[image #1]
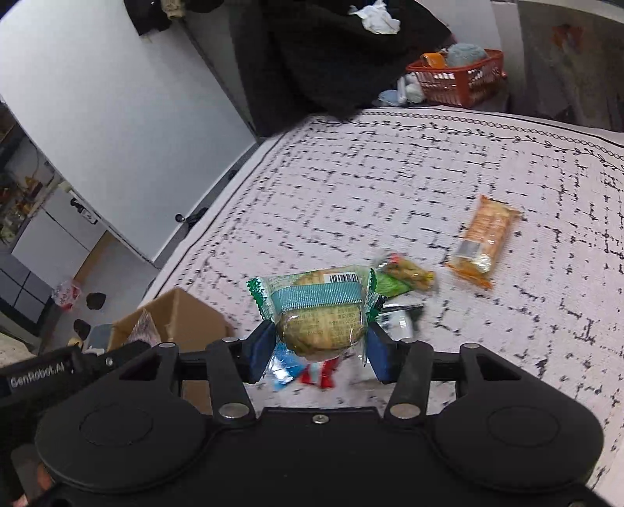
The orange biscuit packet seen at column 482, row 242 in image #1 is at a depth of 23.1 centimetres.
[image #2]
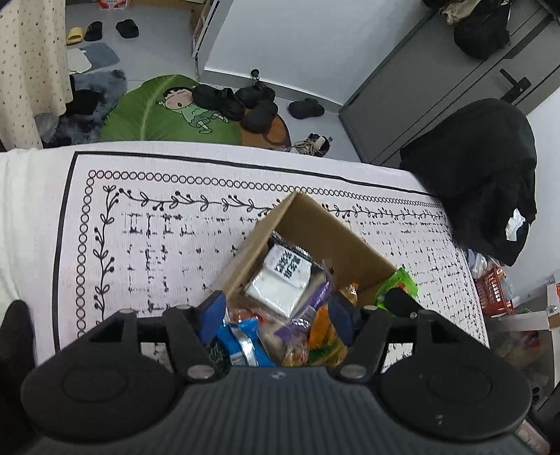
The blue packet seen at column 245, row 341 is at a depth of 20.3 centimetres.
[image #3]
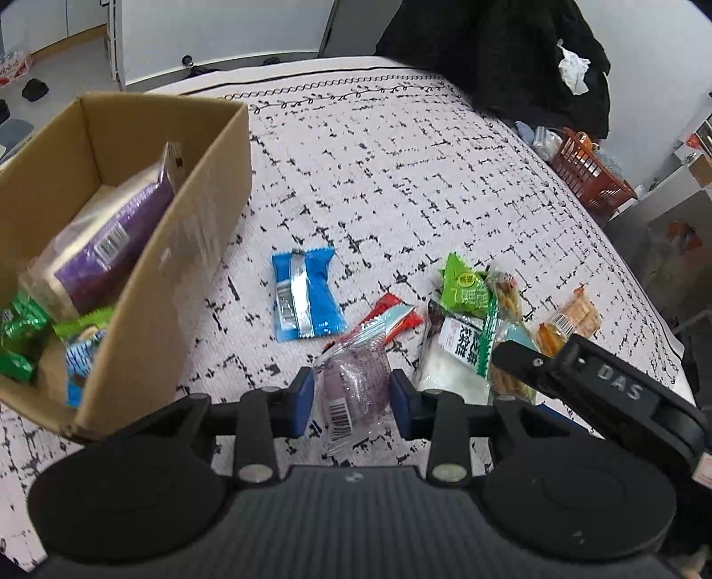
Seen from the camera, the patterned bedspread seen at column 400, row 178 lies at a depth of 30.8 centimetres.
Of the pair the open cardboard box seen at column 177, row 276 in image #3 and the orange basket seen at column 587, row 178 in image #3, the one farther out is the orange basket.
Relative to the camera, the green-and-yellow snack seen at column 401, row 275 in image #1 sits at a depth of 25.5 centimetres.
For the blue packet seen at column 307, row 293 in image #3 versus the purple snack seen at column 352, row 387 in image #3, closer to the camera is the purple snack.
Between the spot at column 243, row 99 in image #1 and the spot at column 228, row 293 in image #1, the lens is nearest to the spot at column 228, row 293 in image #1.
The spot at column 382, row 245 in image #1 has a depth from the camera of 31.6 centimetres.
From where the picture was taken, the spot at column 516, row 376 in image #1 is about 6.4 centimetres away.
